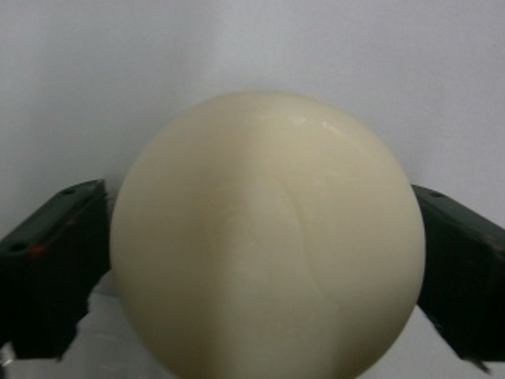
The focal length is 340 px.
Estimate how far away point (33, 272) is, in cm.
6.0
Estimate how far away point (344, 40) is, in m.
0.097
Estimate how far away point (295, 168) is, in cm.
6.0
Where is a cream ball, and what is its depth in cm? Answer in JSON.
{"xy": [267, 245], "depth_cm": 6.2}
